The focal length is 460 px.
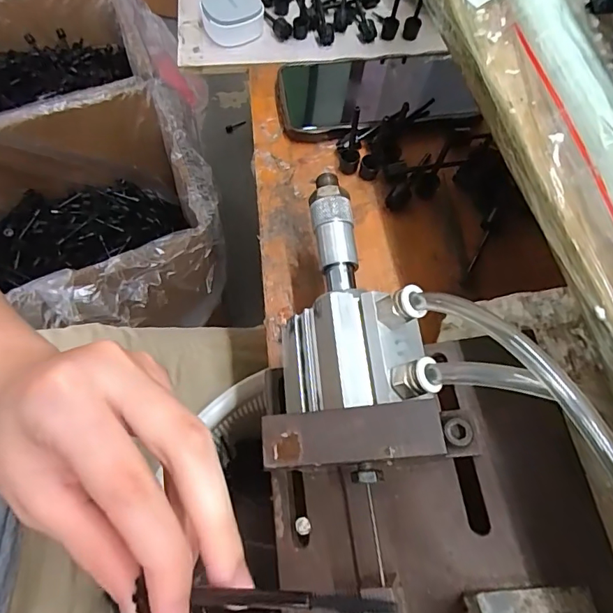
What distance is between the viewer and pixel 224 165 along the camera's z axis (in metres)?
1.290

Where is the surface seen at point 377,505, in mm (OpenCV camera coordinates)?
(33, 93, 245)

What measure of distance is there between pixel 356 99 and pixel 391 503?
432 millimetres

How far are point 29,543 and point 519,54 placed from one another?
18.27 inches

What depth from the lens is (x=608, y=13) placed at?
0.213m

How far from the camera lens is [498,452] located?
0.242m

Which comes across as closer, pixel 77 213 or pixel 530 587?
pixel 530 587

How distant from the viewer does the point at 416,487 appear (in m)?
0.245

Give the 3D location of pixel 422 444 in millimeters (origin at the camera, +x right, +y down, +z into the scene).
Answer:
(42, 49, 184)

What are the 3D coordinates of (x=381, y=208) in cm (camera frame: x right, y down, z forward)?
(5.5, -7.5, 34.1)

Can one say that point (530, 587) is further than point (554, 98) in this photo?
Yes

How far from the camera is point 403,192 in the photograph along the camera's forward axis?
1.117 feet

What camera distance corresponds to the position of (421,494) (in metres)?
0.244

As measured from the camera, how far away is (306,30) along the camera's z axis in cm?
39.7

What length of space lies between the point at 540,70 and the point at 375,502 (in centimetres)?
21.8

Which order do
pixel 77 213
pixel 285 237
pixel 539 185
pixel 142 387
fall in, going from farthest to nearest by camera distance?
pixel 77 213, pixel 285 237, pixel 539 185, pixel 142 387

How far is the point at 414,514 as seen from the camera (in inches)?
9.54

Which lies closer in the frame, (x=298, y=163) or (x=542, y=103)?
(x=542, y=103)

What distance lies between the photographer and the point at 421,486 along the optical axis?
245 millimetres

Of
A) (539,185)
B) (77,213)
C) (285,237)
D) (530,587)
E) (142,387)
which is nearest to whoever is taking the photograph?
(142,387)

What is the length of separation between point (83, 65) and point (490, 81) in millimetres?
931

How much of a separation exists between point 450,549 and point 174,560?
0.139 metres

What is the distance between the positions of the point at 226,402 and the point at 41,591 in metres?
0.195
